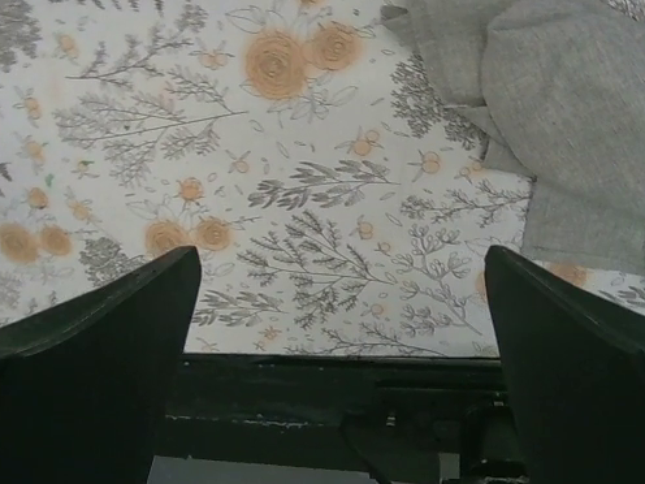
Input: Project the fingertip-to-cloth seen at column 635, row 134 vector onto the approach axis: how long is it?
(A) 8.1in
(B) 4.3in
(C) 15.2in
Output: B
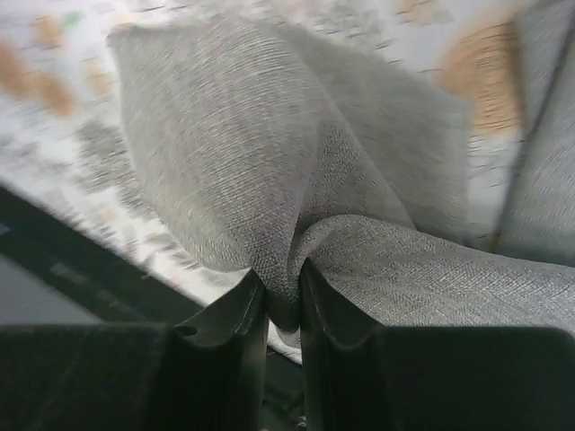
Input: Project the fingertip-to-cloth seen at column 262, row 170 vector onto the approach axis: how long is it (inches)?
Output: 0.8in
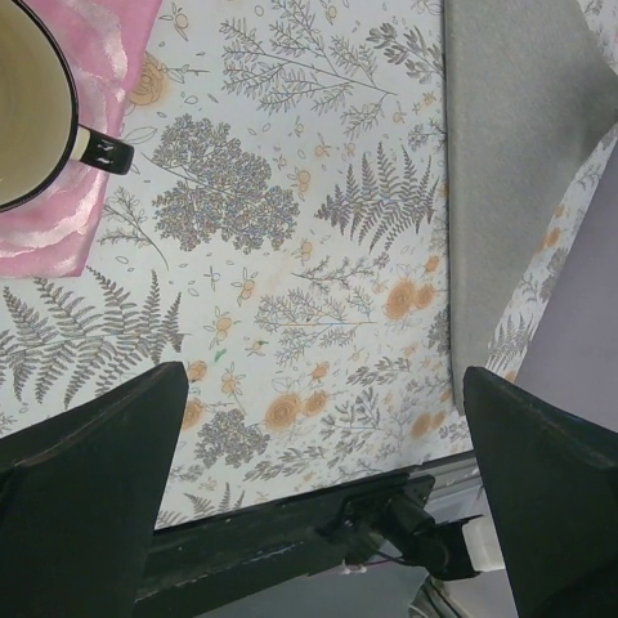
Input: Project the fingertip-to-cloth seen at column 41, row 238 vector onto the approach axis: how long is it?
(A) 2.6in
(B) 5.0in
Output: B
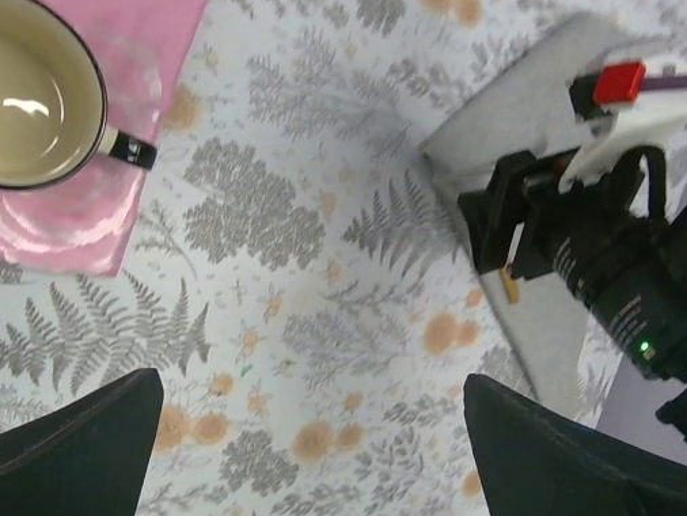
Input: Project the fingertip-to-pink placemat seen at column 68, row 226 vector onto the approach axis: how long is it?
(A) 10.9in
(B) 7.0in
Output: B
